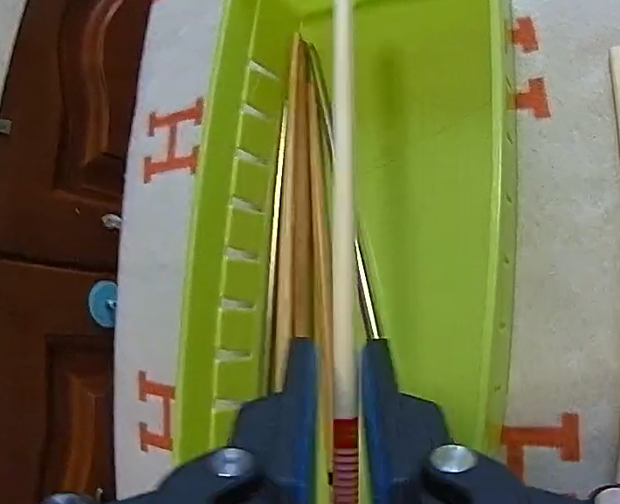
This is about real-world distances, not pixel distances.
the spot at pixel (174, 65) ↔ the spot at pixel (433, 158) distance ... 0.179 m
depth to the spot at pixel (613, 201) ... 0.160 m
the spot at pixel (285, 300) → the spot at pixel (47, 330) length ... 0.242 m
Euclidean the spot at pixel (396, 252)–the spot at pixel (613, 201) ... 0.083 m
